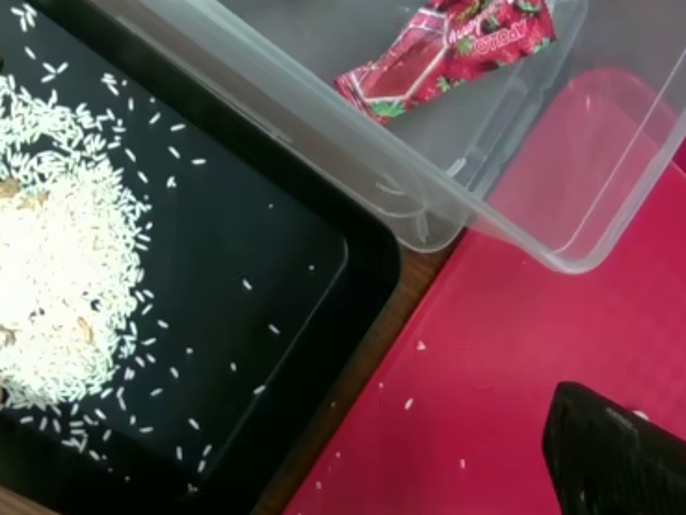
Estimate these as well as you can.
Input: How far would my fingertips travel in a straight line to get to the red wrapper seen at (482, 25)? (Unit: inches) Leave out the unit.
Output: 11.2
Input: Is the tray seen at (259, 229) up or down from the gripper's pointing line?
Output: down
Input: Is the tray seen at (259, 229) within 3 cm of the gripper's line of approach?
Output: No.
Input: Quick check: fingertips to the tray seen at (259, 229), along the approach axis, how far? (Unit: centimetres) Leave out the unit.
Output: 20.3
